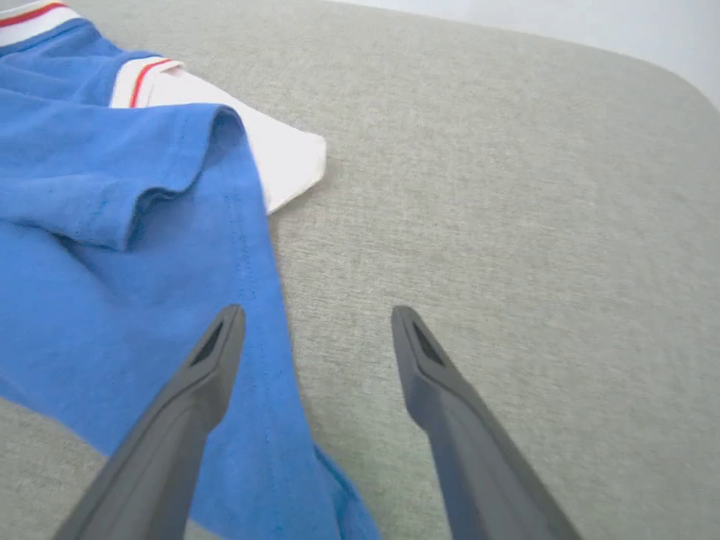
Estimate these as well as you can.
Which is further into the scene, pixel (352, 400) or pixel (486, 178)? Answer: Pixel (486, 178)
I need the actual distance from pixel (283, 226) to pixel (187, 435), not the on-screen one. Answer: 125 millimetres
What's the depth of pixel (283, 226) in this frame? Answer: 181 millimetres
Looking at this photo, what's the depth of pixel (163, 40)? Answer: 253 millimetres
What is the distance between the camera and pixel (113, 274)? Answer: 146 millimetres
If I'm looking through this camera, how far away is pixel (187, 435)? Answer: 68 millimetres
what's the real distance pixel (163, 40) to pixel (113, 274) Answer: 205 millimetres
Please tell me the depth of pixel (538, 87) as seen from the camera. Answer: 294 millimetres
